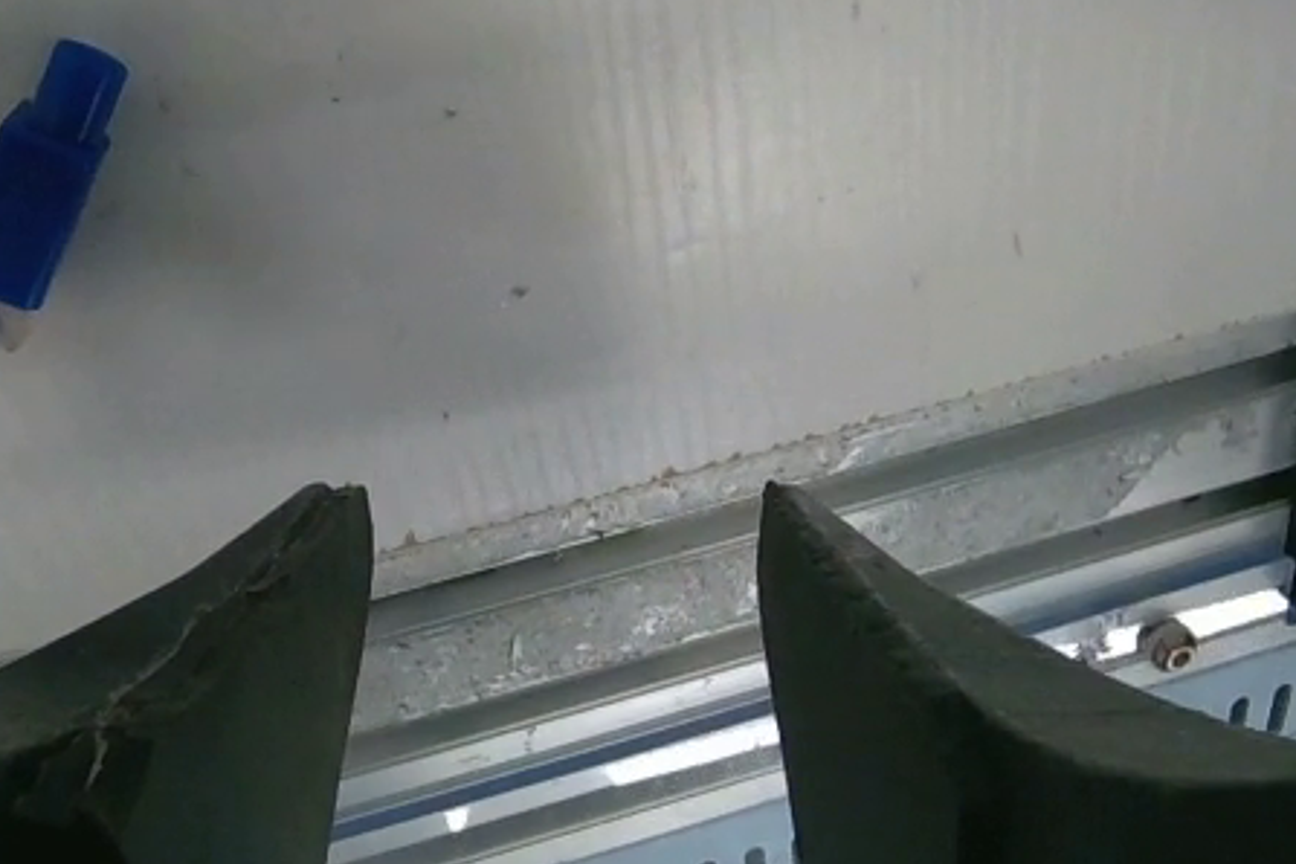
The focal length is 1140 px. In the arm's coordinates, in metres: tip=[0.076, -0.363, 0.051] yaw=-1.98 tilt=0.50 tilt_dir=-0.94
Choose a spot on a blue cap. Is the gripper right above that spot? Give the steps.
Blue cap: at (47, 155)
Spot straight below the gripper: (506, 392)
Offset right in the picture ≈ -0.058 m
Offset up in the picture ≈ 0.044 m
Picture right, in the arm's axes = (cos(yaw), sin(yaw)) = (cos(-1.98), sin(-1.98)) = (-0.398, -0.917)
Picture up, in the arm's axes = (-sin(yaw), cos(yaw)) = (0.917, -0.398)
Move = offset right × picture right + offset up × picture up = -0.058 × (-0.398, -0.917) + 0.044 × (0.917, -0.398) = (0.063, 0.036) m
Goal = tip + move = (0.076, -0.363) + (0.063, 0.036) = (0.139, -0.327) m
Distance to move = √(0.063² + 0.036²) = 0.073 m
Lined up (within 0.02 m)? 0.073 ≥ 0.02, so no
